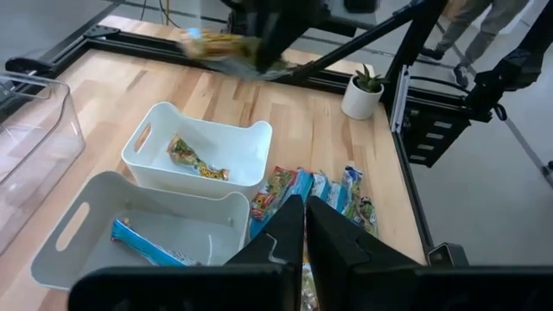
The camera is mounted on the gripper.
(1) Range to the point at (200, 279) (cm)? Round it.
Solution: Approximately 3 centimeters.
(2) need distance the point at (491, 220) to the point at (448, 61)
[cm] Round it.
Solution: Approximately 188 centimeters.
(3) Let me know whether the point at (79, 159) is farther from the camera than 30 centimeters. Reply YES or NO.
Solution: YES.
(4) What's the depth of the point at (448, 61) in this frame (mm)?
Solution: Approximately 2802 millimeters.
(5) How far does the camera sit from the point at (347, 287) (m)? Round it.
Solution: Approximately 0.06 meters.
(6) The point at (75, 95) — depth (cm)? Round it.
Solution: Approximately 54 centimeters.
